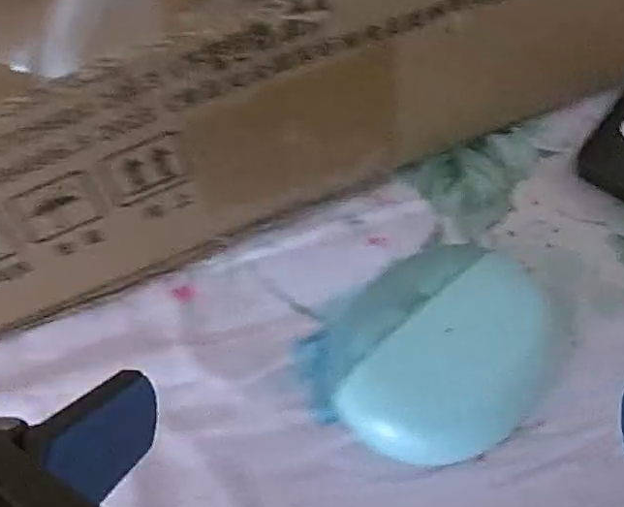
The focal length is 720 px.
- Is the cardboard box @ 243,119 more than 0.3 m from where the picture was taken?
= no
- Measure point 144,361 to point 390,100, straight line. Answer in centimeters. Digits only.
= 9.6
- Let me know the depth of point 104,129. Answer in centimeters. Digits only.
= 15.3
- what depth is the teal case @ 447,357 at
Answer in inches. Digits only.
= 6.4
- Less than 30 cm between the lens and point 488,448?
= yes
